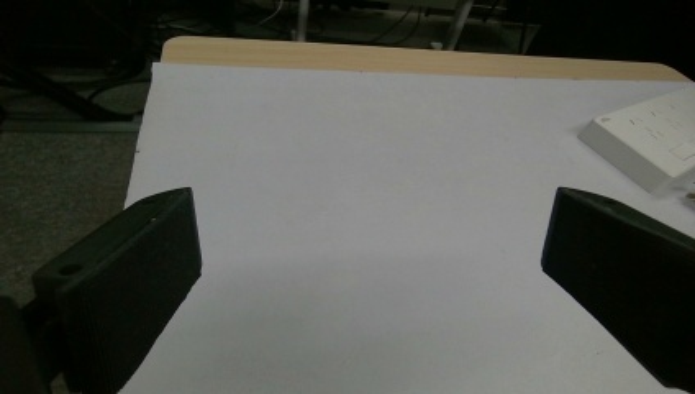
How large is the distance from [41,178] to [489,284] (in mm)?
1180

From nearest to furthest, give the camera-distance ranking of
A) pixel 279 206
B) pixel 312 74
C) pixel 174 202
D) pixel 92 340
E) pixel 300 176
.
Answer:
pixel 92 340 < pixel 174 202 < pixel 279 206 < pixel 300 176 < pixel 312 74

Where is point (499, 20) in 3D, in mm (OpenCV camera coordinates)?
(919, -1073, 2147)

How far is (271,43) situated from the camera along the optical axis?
0.424m

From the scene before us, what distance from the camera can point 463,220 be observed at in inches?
10.51

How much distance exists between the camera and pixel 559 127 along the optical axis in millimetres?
378

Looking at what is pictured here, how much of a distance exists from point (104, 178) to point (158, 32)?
800 mm

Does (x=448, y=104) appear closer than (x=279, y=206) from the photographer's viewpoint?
No

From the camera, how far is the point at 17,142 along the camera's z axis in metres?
1.019

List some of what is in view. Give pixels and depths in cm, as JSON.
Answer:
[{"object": "power strip", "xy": [648, 138], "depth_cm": 34.6}]

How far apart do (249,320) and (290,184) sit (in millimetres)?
103

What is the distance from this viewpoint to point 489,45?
2.002 m

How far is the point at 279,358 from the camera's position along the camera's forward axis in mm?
183

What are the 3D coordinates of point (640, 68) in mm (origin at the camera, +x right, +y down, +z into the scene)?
(484, -214, 585)

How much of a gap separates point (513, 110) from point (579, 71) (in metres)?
0.246

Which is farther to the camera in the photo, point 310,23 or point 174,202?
point 310,23

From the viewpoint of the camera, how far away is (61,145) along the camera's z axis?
3.416 ft

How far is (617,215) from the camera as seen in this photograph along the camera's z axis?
7.7cm
